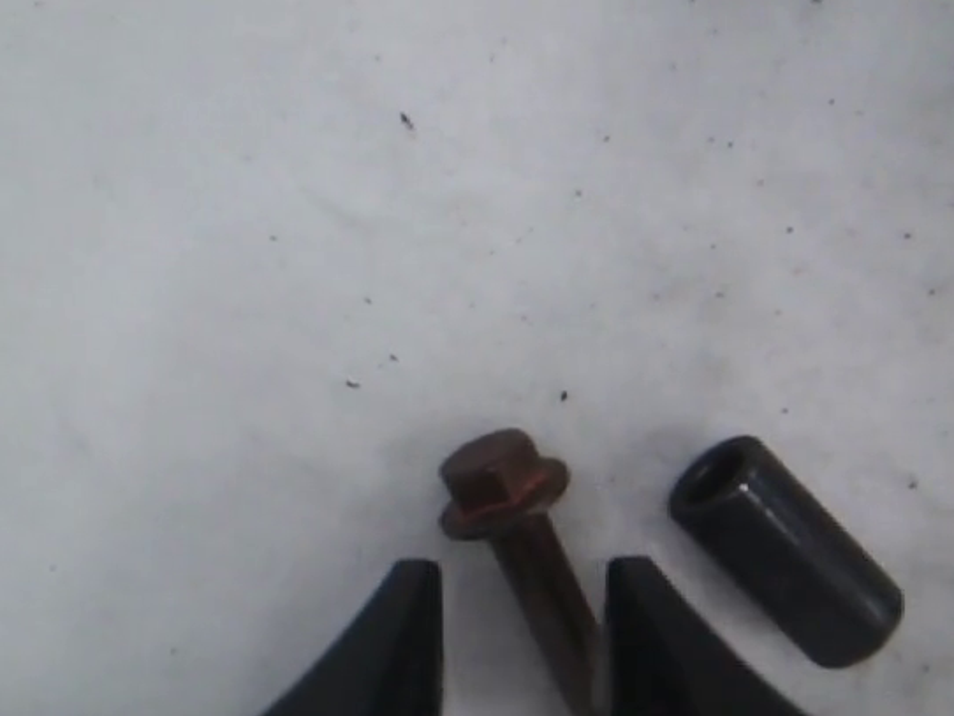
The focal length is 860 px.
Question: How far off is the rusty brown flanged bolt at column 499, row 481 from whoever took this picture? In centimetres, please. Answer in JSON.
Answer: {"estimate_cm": 12.1}

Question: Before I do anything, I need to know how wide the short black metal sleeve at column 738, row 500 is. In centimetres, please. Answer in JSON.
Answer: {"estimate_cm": 1.7}

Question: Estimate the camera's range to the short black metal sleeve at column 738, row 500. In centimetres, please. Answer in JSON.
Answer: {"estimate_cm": 12.3}

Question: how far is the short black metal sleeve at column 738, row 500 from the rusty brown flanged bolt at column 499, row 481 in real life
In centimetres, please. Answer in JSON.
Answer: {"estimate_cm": 3.4}

